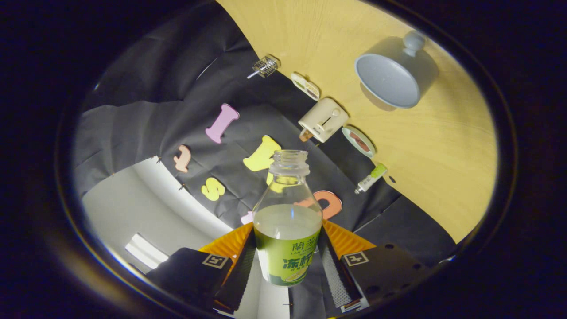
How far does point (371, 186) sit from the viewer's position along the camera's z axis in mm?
842

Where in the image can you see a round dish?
[359, 141]

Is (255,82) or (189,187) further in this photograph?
(189,187)

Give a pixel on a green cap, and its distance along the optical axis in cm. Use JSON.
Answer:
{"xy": [371, 178], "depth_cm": 59.7}

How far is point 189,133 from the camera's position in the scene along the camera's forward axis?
0.910 m

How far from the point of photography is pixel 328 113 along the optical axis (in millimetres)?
457

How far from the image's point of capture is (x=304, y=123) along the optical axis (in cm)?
48.1

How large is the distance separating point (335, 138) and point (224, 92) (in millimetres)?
780

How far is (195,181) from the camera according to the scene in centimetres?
101.1

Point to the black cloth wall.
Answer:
(146,89)

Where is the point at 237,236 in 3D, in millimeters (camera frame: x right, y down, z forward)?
(-42, 72, 100)

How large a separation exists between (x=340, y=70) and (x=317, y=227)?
15.62 inches

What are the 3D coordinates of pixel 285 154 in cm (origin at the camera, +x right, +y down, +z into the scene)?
(-0.1, -0.7, 11.2)

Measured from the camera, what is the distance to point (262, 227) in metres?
0.103

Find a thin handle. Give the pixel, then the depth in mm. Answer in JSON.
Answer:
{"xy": [265, 67], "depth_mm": 452}

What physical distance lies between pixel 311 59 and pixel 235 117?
2.129 ft

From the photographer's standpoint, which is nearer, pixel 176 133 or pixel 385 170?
pixel 385 170

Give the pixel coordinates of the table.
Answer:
[442,145]

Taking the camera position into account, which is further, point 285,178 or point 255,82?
point 255,82

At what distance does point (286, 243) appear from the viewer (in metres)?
0.096

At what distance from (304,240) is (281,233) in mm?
21

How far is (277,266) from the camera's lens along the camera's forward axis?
10.1 centimetres

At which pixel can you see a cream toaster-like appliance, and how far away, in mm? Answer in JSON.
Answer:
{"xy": [322, 119], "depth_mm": 466}
